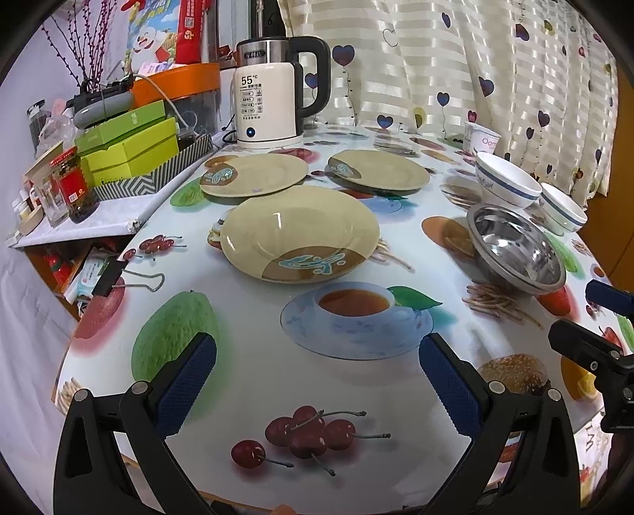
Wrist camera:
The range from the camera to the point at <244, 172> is 32.8 centimeters.
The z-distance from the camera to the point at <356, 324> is 16.5 centimeters.
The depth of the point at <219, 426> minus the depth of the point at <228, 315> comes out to -5.8 centimeters.
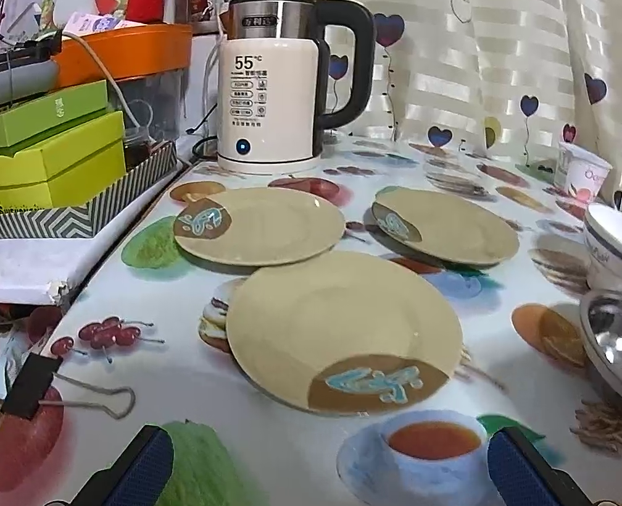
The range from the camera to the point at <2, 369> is 43.6 centimeters.
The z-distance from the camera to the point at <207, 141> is 59.5 centimeters.
